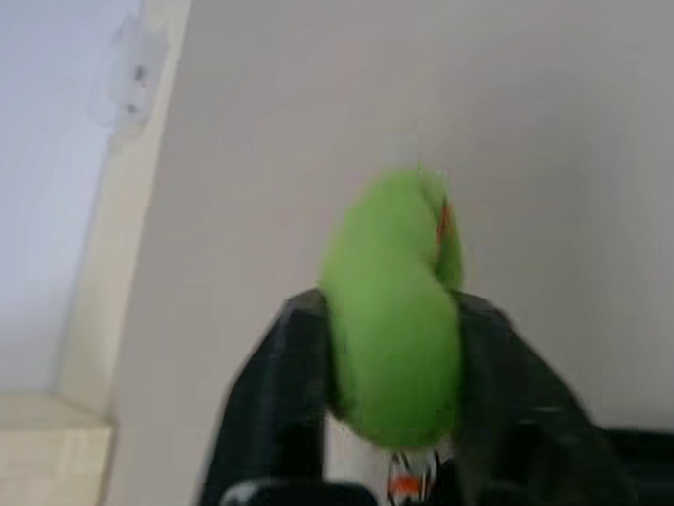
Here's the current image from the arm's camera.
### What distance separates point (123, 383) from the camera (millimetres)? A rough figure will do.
348 mm

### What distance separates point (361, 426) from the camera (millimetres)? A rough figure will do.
71 mm

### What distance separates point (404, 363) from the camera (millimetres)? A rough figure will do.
70 mm

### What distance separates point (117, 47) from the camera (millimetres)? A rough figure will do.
525 mm

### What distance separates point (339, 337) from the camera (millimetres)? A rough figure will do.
75 mm

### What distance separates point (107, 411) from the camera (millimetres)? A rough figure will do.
359 mm

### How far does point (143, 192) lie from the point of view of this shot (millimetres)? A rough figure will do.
426 mm

